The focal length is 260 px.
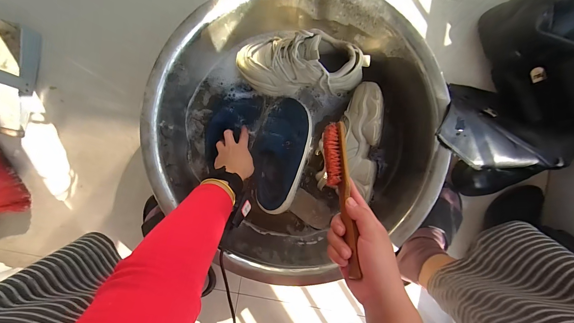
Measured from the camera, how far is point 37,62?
655 mm

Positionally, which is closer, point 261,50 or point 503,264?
point 503,264

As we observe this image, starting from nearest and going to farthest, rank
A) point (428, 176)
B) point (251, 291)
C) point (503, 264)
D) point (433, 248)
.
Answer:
point (503, 264), point (428, 176), point (433, 248), point (251, 291)

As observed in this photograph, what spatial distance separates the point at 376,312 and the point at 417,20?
66.8cm

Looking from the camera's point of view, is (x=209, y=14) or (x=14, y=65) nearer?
(x=209, y=14)

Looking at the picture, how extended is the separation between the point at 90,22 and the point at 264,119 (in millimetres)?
571

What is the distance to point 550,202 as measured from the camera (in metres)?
0.625

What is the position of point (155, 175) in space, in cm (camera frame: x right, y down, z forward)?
(-24.0, 2.6, 47.5)

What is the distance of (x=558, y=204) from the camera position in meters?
0.606

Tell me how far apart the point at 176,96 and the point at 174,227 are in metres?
0.336

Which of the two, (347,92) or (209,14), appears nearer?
(209,14)

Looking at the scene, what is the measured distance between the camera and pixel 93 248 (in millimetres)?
416

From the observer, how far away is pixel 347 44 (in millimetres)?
495

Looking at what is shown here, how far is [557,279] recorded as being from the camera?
0.333 meters

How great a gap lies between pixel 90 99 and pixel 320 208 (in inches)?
26.43

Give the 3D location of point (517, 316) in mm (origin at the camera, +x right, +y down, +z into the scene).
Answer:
(277, 187, 314)

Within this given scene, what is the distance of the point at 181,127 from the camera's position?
0.604 metres

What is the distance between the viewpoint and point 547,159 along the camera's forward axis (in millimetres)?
484

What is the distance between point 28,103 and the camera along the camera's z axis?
0.640 m

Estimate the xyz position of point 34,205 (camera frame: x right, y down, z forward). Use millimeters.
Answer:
(-630, 109, 649)

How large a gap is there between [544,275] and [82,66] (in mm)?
1038

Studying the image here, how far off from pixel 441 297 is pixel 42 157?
95.1cm

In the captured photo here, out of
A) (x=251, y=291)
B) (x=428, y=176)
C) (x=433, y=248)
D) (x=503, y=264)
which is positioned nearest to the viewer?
(x=503, y=264)
